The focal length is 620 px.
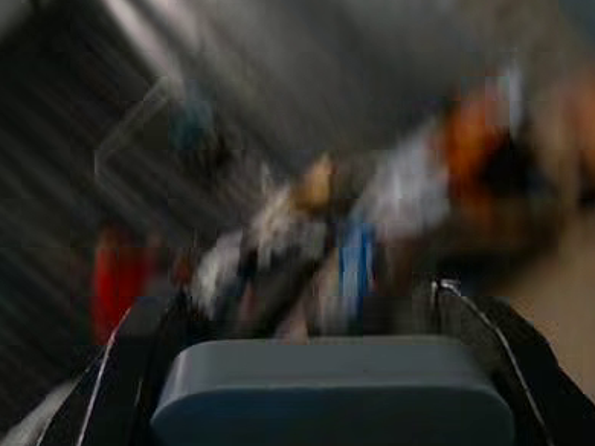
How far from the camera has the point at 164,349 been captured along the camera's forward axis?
0.283 ft

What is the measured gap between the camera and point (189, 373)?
7.5cm

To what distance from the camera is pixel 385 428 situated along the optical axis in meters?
0.07

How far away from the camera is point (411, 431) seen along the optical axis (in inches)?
2.93

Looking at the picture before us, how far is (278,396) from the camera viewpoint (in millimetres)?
72

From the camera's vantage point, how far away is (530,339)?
0.09m

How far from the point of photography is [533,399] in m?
0.08

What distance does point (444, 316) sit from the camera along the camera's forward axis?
10.5 centimetres

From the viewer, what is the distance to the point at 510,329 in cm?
8.9
